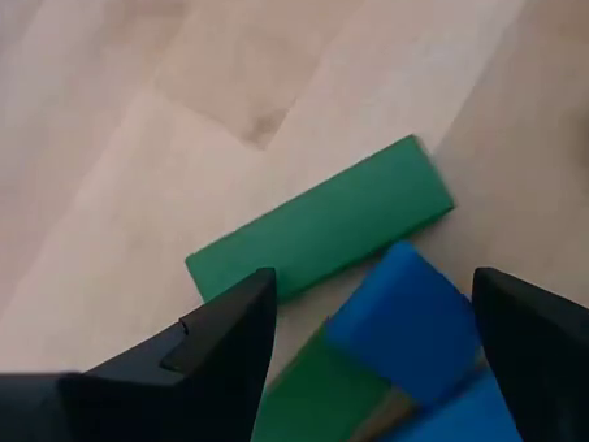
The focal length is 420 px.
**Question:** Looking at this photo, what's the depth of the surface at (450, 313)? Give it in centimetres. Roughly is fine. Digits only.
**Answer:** 10

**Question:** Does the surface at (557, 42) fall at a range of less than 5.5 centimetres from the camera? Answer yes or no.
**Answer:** no

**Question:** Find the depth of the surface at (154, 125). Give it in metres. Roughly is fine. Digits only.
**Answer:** 0.14

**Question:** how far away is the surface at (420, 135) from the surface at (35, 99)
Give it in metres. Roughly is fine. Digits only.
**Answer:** 0.13

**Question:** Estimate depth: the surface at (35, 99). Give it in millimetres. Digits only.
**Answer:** 148

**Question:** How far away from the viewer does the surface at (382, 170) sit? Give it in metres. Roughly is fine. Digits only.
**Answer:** 0.12

